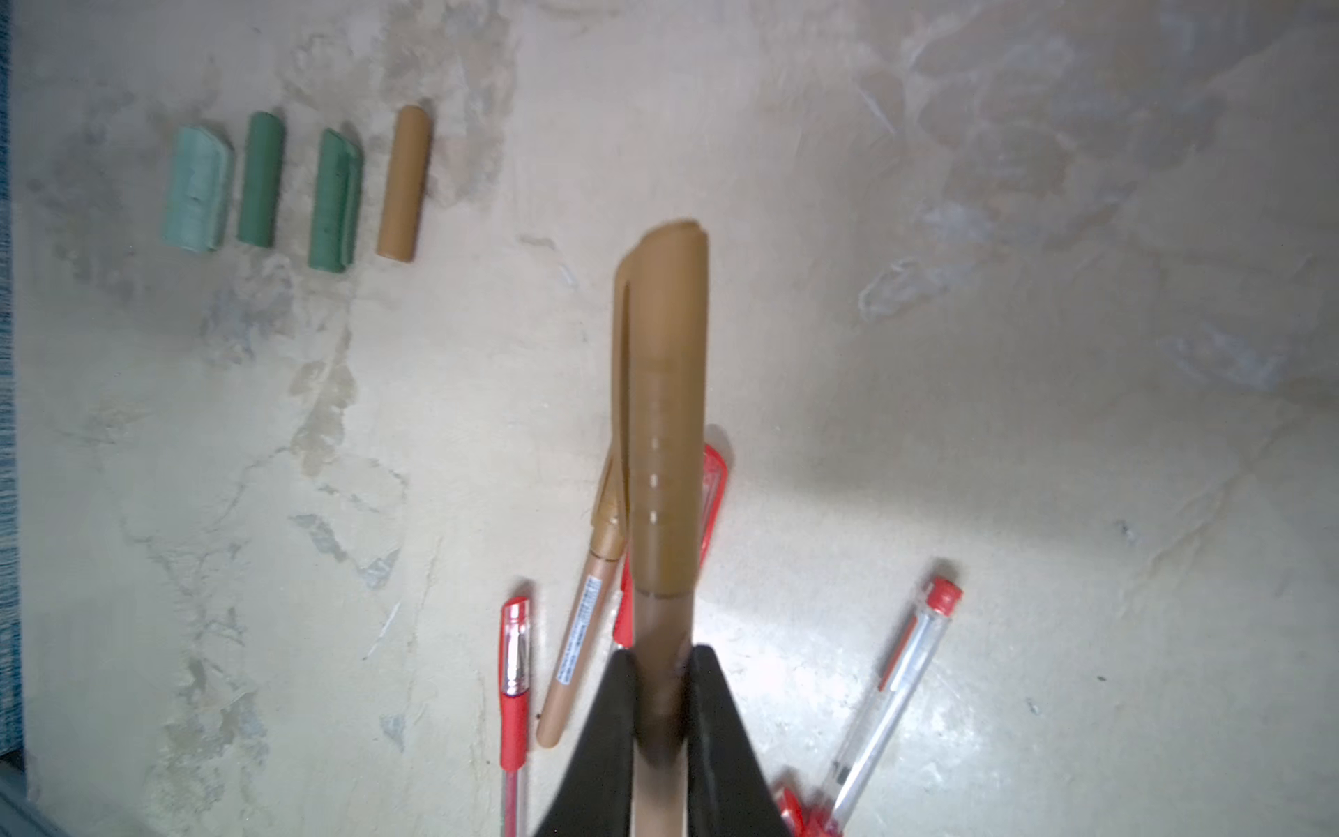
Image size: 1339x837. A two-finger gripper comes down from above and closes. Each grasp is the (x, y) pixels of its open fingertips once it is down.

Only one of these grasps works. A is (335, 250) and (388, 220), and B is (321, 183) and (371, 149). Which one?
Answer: B

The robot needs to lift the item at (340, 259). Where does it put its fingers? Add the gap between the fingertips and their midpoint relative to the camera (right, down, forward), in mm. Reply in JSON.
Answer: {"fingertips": [[309, 195], [384, 211]], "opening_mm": 49, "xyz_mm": [-146, -90, 217]}

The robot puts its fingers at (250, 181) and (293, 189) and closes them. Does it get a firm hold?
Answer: Yes

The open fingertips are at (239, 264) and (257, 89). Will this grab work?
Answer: No

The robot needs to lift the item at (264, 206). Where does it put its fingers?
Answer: [[259, 272], [285, 93]]

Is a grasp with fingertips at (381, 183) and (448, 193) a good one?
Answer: Yes

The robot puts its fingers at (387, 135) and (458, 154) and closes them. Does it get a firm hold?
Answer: Yes

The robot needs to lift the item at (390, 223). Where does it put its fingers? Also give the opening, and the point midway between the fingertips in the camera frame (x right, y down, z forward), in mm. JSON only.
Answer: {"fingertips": [[396, 299], [431, 74]], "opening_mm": 89, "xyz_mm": [-107, -90, 203]}

